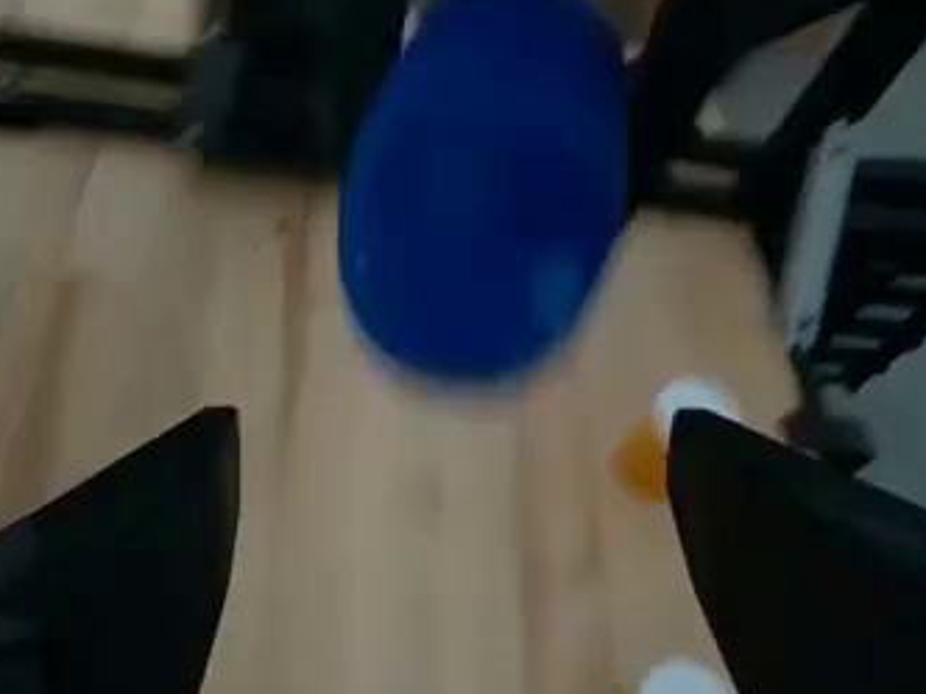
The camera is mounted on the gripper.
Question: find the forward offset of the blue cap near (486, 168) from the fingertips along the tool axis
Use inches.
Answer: around 1.3 in

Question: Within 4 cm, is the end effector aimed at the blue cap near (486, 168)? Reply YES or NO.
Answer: YES

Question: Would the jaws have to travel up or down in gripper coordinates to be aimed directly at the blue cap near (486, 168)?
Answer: up

